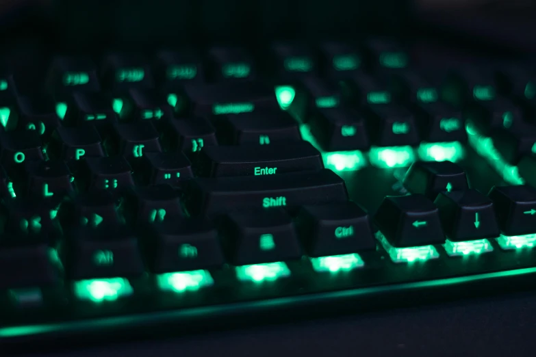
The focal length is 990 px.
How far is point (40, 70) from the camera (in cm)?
34.7
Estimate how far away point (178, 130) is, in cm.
30.6
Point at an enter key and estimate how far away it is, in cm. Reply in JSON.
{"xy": [257, 159], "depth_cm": 29.5}
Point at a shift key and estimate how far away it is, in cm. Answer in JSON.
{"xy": [263, 192], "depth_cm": 28.2}
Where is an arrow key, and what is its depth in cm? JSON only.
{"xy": [409, 221], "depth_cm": 27.9}
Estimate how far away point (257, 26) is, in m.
0.409
